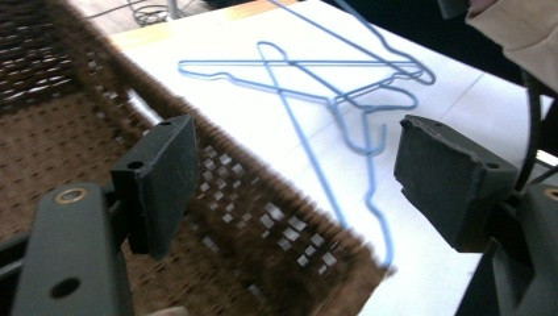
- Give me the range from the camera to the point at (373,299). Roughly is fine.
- Maybe 22cm.
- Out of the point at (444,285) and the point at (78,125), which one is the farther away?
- I'd go with the point at (78,125).
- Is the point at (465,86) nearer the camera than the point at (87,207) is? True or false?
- false
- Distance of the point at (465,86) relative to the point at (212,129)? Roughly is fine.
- I'd say 47cm.
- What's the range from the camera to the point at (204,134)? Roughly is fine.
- Depth: 16cm.
